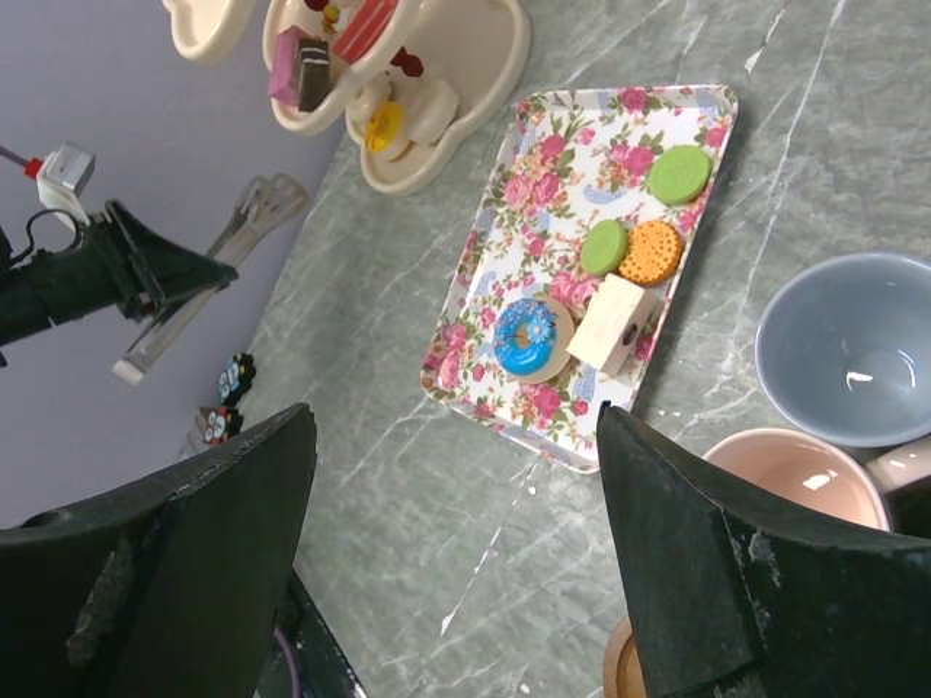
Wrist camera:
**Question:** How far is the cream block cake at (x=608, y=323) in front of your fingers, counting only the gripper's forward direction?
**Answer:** 191 mm

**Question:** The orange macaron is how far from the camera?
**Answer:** 410 mm

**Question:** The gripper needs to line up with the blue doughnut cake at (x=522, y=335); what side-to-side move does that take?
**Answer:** right by 40 mm

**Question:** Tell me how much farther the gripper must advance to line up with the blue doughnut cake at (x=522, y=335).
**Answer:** 213 mm

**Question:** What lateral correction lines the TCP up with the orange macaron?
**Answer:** right by 132 mm

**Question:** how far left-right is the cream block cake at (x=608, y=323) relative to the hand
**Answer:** right by 97 mm

